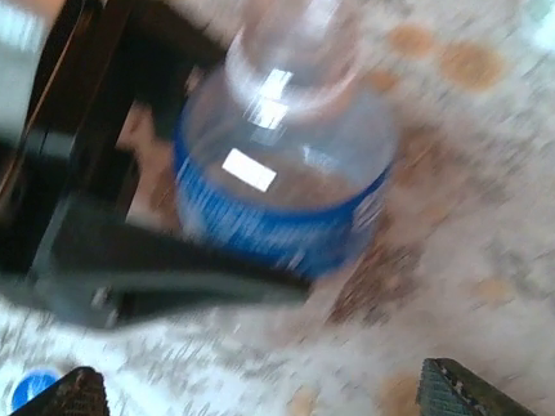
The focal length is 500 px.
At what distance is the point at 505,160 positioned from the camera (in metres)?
0.277

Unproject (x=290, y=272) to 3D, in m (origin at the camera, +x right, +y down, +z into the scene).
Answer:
(0.004, 0.019, 0.151)

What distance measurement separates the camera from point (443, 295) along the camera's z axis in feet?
0.803

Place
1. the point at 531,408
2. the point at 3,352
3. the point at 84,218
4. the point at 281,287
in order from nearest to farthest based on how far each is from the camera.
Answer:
the point at 84,218
the point at 281,287
the point at 531,408
the point at 3,352

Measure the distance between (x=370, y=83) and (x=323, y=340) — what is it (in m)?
0.159

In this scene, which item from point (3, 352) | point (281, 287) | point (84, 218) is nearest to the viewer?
point (84, 218)

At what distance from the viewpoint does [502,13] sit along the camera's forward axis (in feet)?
1.072

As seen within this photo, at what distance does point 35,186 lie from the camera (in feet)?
0.467

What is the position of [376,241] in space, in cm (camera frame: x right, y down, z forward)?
(5.1, 1.7, 26.0)

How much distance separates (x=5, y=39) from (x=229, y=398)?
18.8cm

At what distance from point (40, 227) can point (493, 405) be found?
0.123m

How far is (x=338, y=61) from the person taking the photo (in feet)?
0.368

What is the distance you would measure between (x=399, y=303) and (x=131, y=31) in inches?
6.68

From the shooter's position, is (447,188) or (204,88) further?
(447,188)

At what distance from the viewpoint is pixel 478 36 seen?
31.9 centimetres

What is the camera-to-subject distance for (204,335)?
0.798ft

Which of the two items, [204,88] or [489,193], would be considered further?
[489,193]

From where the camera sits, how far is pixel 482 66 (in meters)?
0.308

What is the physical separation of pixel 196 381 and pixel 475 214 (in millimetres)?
164

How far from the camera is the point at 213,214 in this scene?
5.36 inches

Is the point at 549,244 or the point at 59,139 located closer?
the point at 59,139

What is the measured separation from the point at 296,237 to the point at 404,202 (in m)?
0.149

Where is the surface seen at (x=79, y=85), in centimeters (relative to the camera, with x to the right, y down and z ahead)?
(-5.9, -3.6, 14.6)
